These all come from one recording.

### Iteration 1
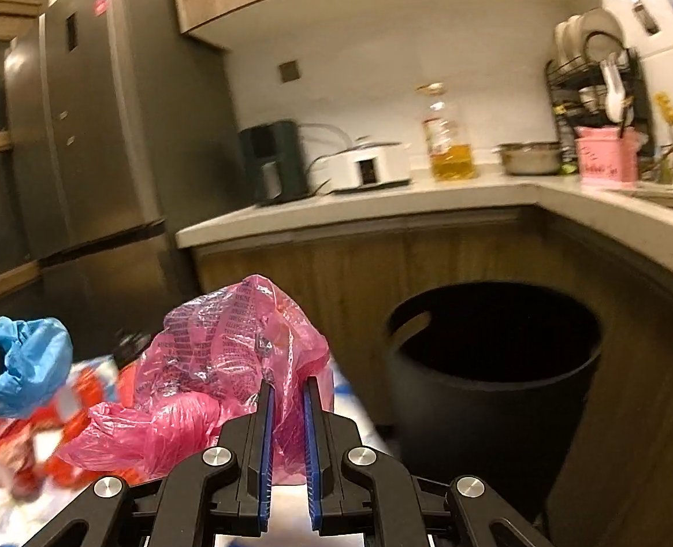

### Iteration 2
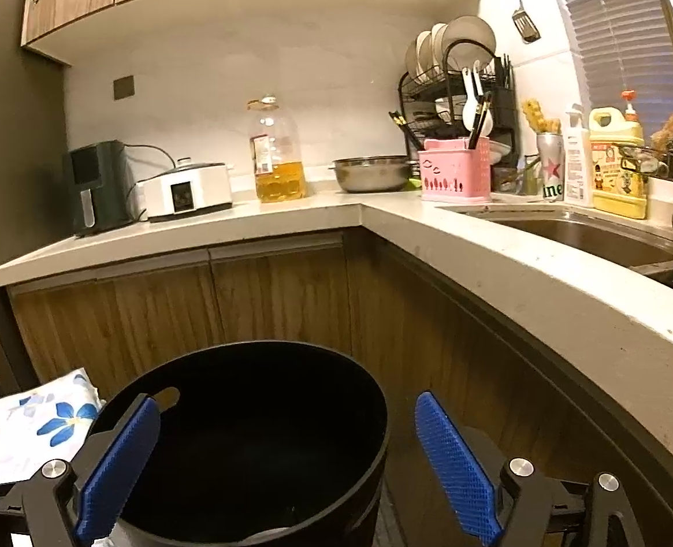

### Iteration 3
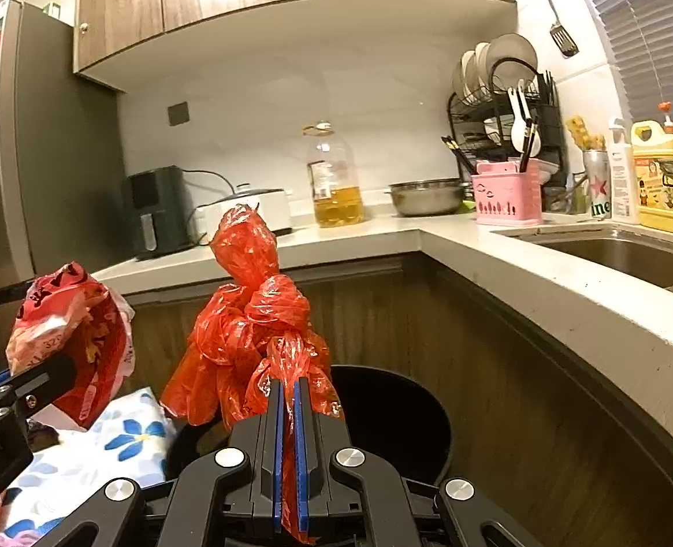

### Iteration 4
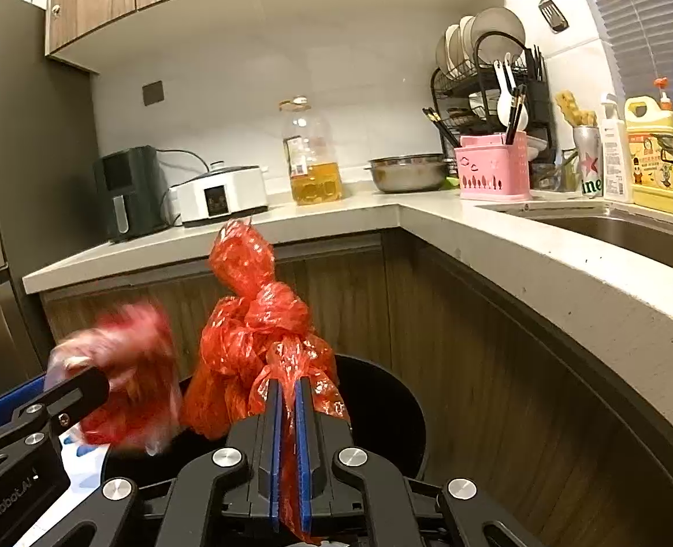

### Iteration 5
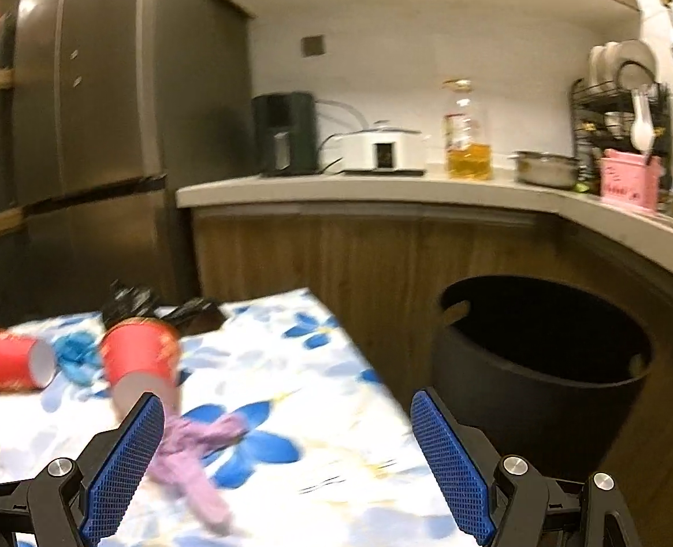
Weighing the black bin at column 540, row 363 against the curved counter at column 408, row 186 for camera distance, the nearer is the black bin.
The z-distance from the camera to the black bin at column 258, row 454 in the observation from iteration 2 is 343 mm.
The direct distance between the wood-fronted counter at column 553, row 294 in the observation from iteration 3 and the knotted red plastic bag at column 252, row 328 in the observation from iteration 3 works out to 252 mm.
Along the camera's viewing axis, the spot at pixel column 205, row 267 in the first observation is 1009 mm out.
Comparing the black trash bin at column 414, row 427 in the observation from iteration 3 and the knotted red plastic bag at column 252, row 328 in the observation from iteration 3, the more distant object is the black trash bin.
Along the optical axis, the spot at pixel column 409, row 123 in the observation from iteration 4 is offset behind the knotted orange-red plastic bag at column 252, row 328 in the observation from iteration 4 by 1076 mm.
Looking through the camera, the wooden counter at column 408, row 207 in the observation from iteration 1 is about 823 mm away.
